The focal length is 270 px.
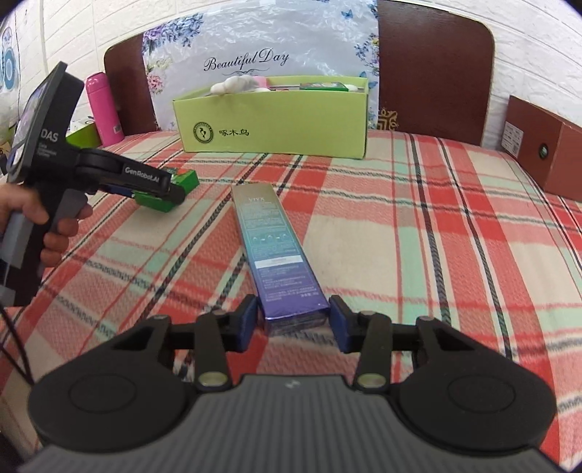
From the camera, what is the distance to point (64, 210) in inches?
6.36

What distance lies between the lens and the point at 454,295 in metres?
0.169

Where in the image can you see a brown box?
(545, 152)

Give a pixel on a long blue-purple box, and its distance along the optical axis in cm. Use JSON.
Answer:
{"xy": [276, 251], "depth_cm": 15.8}

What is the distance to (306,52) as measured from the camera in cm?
38.3

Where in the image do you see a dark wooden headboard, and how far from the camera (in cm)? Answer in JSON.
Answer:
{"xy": [433, 69], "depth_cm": 34.3}

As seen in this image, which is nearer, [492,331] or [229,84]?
[492,331]

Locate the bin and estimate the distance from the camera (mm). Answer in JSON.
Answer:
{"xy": [272, 120], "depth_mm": 322}

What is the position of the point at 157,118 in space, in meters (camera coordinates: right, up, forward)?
(-0.314, 0.275, 0.529)

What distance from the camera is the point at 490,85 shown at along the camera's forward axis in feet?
1.048

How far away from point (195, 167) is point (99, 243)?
168 millimetres

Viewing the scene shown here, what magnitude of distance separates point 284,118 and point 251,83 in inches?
3.75

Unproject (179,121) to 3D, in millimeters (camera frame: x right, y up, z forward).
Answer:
(-170, 174, 356)

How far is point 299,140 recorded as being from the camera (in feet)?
1.092

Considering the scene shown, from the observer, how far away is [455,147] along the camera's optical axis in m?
0.358

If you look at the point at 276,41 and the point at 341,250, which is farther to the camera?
the point at 276,41

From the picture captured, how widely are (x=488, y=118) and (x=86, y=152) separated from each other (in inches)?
22.63

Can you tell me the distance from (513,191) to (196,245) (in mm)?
382

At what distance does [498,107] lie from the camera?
0.352 metres

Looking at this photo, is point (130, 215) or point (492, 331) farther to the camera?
point (130, 215)

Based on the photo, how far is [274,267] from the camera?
14.7 cm
